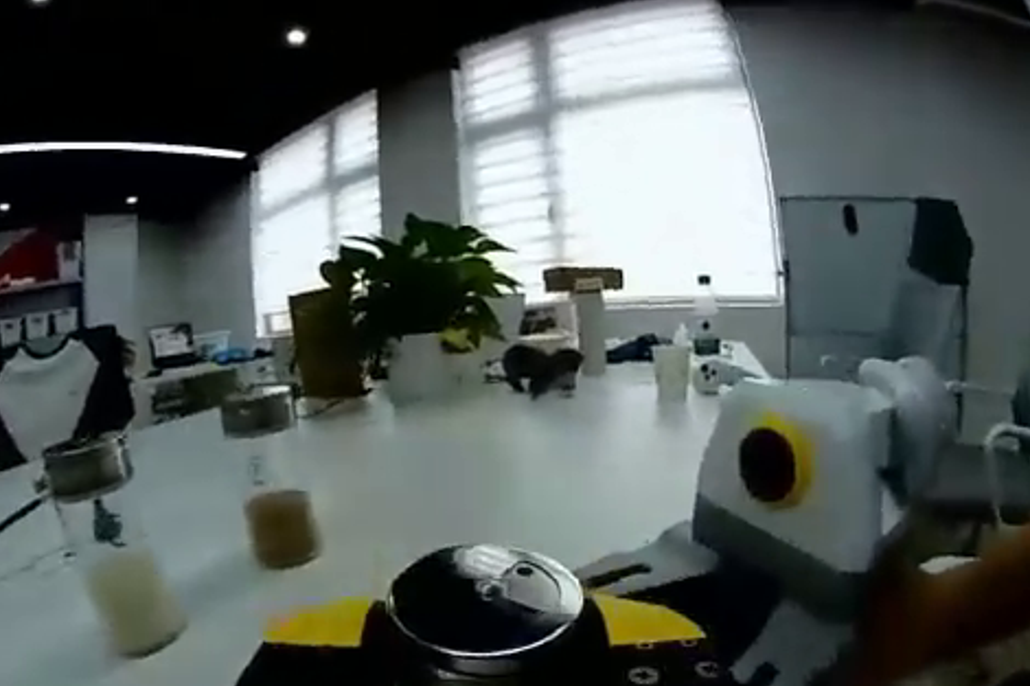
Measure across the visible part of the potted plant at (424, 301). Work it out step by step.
Actual size ≈ 29.5 cm
Edge pixels: (358, 336), (495, 266)
Apparent size = √((495 - 358)² + (336 - 266)²) = 154 px
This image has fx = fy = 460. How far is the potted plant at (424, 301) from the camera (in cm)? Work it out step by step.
Distance from the camera = focal length · actual size / apparent size = 460 · 29.5 / 154 = 88.1 cm
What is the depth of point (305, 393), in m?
1.035
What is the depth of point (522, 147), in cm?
232.5
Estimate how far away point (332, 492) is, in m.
0.435
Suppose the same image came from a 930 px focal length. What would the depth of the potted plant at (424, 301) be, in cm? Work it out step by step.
Distance from the camera = focal length · actual size / apparent size = 930 · 29.5 / 154 = 178.1 cm
